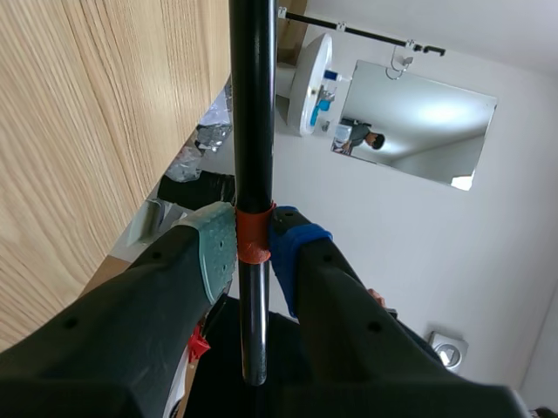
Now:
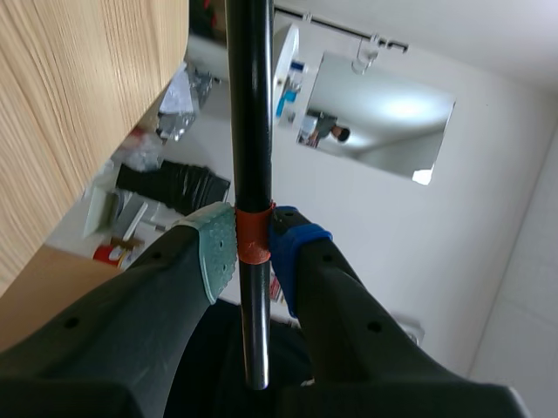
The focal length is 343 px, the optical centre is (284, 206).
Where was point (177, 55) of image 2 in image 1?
[224, 73]
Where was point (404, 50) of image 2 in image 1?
[440, 54]
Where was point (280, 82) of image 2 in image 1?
[314, 91]
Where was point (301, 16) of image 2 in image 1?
[334, 27]
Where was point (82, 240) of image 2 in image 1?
[126, 249]
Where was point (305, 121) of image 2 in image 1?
[339, 129]
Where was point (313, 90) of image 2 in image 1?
[347, 98]
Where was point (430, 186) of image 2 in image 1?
[471, 193]
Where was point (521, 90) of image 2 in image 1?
out of view
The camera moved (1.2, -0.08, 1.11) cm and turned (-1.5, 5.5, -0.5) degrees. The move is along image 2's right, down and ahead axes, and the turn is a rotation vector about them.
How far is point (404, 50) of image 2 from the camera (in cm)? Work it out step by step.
Match in image 1: (440, 54)
Lens distortion: small
Corrected for the turn = (440, 54) rotated by (1.5, -5.5, 0.5) degrees = (405, 50)
Parallax in x = 405 − 404 = 1 px, too small to triangulate
Estimated depth ≈ 136.5 cm
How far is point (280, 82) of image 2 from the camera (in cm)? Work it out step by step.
Match in image 1: (314, 91)
Lens distortion: small
Corrected for the turn = (314, 91) rotated by (1.5, -5.5, 0.5) degrees = (282, 82)
Parallax in x = 282 − 280 = 2 px, too small to triangulate
Estimated depth ≈ 198.6 cm
